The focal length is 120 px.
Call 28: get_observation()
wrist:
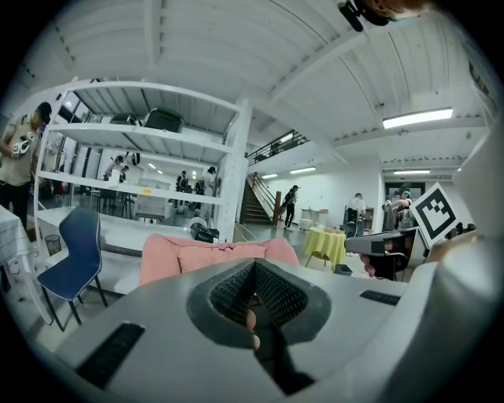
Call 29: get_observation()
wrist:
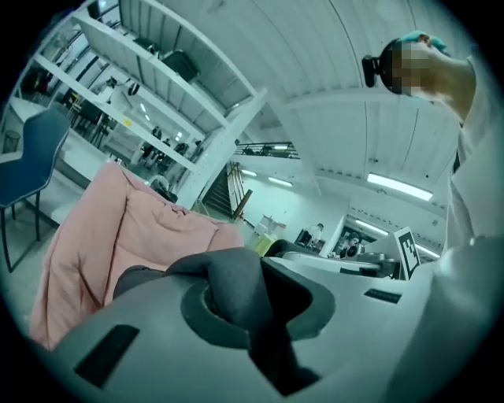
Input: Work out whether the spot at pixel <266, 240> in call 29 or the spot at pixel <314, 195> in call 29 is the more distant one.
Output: the spot at pixel <314, 195> in call 29
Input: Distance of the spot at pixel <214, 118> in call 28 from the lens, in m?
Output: 1.08 m
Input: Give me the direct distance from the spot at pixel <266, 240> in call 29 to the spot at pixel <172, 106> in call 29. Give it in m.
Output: 2.13 m
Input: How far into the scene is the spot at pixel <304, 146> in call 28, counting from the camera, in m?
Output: 3.21 m
